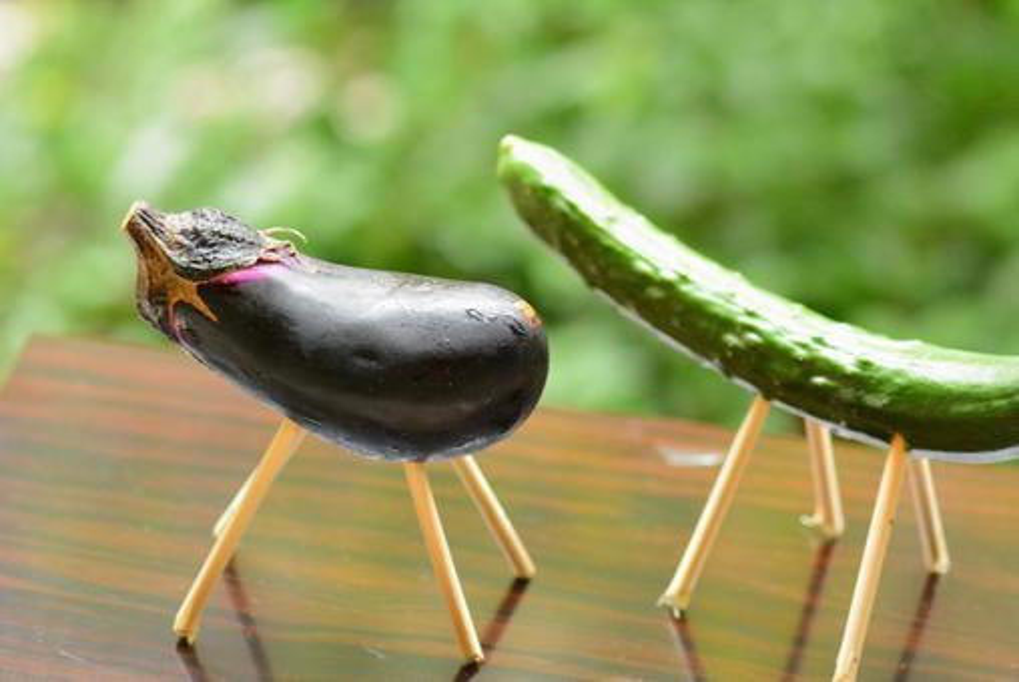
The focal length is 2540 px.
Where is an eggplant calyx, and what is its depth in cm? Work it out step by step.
Location: (159, 271)
Endpoints: (135, 203), (175, 335)
Apparent span = √((175 − 135)² + (335 − 203)²) = 138 px
True span ≈ 3.7 cm
Depth = focal length × true span / apparent span = 2540 × 3.7 / 138 = 68.1 cm
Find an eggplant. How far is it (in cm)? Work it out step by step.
Location: (340, 335)
Endpoints: (139, 263), (532, 404)
Apparent span = √((532 − 139)² + (404 − 263)²) = 418 px
True span ≈ 11.2 cm
Depth = focal length × true span / apparent span = 2540 × 11.2 / 418 = 68.1 cm
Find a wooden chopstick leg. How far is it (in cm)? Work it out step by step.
Location: (235, 528)
Endpoints: (177, 634), (293, 424)
Apparent span = √((293 − 177)² + (634 − 424)²) = 240 px
True span ≈ 6.8 cm
Depth = focal length × true span / apparent span = 2540 × 6.8 / 240 = 72.0 cm
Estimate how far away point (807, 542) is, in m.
0.814
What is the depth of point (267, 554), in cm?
77.9
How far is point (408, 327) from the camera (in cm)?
67.3
